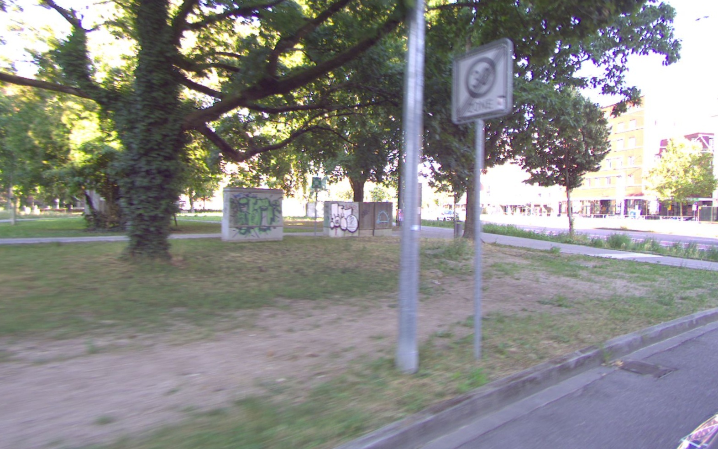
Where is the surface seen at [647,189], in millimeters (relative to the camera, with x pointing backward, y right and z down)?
(-77932, 47521, -5652)

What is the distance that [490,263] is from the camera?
1133 cm

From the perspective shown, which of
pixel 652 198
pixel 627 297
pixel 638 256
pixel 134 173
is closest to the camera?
pixel 627 297

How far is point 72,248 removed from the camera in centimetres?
987

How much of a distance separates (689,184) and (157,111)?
70006mm

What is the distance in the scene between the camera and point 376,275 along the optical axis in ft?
29.3

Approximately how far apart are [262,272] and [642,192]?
3366 inches

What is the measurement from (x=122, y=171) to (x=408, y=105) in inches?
252

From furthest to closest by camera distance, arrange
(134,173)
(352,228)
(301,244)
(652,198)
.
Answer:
(652,198)
(352,228)
(301,244)
(134,173)

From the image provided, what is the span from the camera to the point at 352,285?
784 centimetres

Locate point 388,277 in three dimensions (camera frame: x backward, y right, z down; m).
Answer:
(-8.72, 0.55, 0.97)

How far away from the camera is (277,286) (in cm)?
746

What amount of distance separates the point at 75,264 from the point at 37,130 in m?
11.1

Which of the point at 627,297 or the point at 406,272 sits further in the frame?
the point at 406,272

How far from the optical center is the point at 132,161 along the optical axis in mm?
8294

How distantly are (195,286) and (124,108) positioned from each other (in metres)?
3.91

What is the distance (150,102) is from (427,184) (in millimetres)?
17293

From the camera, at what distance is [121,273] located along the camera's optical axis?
7345 mm

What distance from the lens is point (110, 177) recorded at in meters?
8.37

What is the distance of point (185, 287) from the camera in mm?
6783

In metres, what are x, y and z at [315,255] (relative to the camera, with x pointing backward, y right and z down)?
(-11.09, -1.08, 0.72)

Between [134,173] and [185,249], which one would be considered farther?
[185,249]

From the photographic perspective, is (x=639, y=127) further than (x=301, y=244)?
Yes
